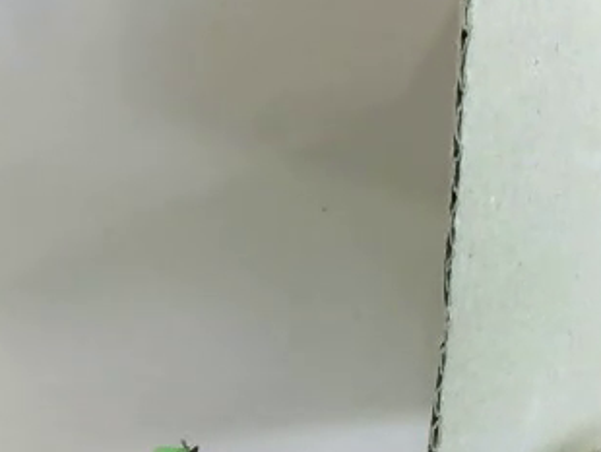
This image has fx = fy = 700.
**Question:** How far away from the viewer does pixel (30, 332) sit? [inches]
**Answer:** 9.6 inches.

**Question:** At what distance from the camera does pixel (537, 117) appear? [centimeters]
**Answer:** 10.0 centimeters.

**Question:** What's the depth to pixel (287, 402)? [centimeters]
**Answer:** 27.4 centimeters.

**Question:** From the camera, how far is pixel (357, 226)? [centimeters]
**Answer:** 25.9 centimeters.

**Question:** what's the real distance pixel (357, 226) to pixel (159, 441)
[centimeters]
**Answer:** 11.5 centimeters.

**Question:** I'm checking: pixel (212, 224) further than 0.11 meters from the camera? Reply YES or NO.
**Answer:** YES.

